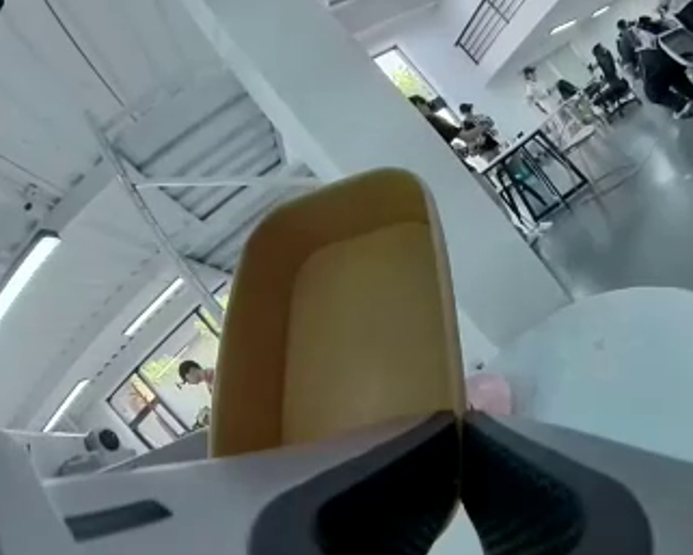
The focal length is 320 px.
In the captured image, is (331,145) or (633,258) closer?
(331,145)

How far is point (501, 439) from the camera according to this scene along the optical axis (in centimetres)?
7.7

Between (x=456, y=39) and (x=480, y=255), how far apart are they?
6.95 meters

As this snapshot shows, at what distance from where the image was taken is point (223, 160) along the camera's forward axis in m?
1.47

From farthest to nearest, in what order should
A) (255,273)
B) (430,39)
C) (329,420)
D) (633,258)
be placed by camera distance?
1. (430,39)
2. (633,258)
3. (255,273)
4. (329,420)

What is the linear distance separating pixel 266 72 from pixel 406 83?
577.8 cm

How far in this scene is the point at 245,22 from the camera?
69.3 centimetres

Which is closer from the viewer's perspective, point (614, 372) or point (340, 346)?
point (340, 346)

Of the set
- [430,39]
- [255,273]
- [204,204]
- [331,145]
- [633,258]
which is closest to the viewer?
[255,273]

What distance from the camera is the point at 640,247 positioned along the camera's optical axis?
1.19 metres

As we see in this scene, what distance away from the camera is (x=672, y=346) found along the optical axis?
0.949ft

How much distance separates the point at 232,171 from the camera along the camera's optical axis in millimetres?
1591

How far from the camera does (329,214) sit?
18.5cm

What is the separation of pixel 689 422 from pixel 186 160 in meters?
1.60

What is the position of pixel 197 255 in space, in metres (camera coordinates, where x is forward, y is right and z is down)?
(1.028, -0.460, -0.060)

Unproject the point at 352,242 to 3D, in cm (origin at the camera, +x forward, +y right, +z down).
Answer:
(19.0, 0.3, -2.0)

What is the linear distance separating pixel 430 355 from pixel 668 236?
1.73 metres

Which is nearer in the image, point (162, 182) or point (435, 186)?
point (435, 186)

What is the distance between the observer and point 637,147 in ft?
6.39

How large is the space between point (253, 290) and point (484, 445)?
13.9cm

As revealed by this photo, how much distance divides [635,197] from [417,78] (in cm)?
511.8

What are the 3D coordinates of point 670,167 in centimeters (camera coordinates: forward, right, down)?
(134.7, 206.0, -71.6)

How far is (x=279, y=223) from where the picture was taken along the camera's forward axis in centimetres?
18.9
